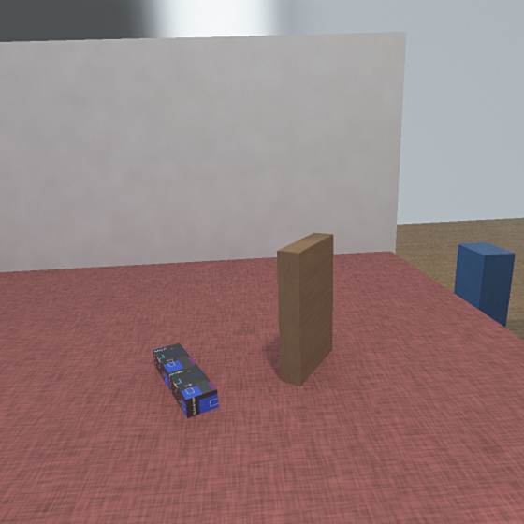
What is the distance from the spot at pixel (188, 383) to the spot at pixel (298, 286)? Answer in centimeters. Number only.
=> 16
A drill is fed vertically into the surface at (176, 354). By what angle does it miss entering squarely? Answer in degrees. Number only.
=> 0
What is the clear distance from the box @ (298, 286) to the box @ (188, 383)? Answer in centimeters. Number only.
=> 8
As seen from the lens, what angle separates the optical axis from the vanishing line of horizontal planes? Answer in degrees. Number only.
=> 16
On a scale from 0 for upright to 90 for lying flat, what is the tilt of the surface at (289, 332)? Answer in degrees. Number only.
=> 0
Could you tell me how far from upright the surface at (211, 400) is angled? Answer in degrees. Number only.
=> 0
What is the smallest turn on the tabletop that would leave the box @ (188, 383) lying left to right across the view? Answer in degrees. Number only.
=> 61
